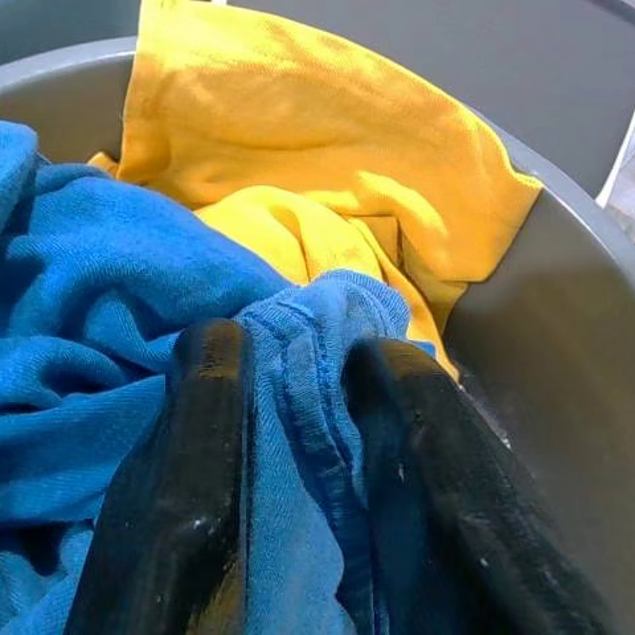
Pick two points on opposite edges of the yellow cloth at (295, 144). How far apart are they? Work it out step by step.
True size: about 17.7 cm
Opposite edges: (136, 52), (498, 261)
Size in the image = sqrt((498 - 136)^2 + (261 - 52)^2) = 418 px
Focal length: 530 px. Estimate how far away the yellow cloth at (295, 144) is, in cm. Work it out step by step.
Depth = focal length * true size / size in the image = 530 * 17.7 / 418 = 22.4 cm
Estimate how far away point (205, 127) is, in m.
0.236
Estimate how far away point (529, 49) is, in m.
0.531
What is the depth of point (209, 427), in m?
0.065
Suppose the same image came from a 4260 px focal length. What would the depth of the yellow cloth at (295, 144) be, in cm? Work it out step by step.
Depth = focal length * true size / size in the image = 4260 * 17.7 / 418 = 180.4 cm
